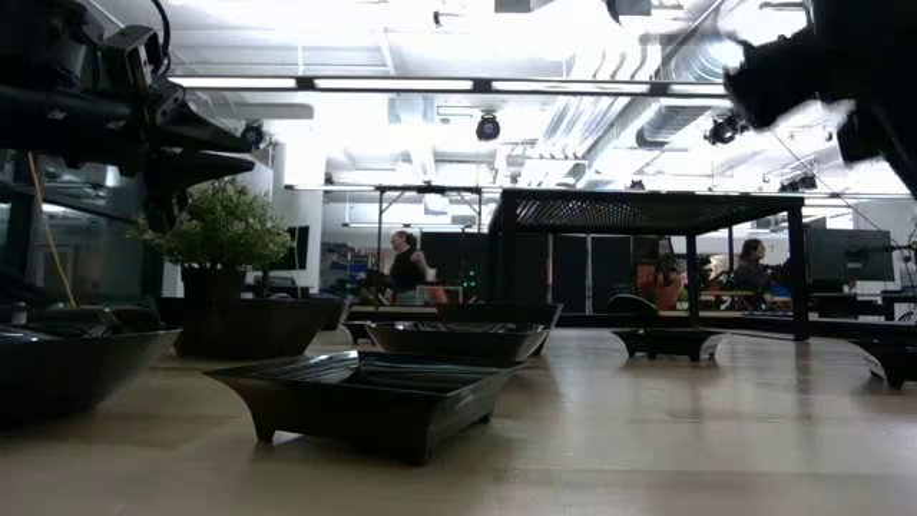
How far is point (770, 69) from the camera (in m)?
0.299
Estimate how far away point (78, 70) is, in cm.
41.4
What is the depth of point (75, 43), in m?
0.407
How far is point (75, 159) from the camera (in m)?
0.397
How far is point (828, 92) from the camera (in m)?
0.318
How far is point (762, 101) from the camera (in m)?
0.313
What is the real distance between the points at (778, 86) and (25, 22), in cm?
57.3
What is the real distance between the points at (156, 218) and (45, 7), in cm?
18.8
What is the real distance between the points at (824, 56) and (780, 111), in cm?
4.7
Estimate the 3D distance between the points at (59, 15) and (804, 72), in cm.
57.2
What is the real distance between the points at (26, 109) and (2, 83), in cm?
3.3
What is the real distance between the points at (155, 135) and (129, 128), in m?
0.044
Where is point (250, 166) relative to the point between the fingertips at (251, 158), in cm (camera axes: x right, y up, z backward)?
-0.3, -0.7, -0.4
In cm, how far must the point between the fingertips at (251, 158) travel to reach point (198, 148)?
4.4
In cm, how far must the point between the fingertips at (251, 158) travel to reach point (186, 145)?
5.3
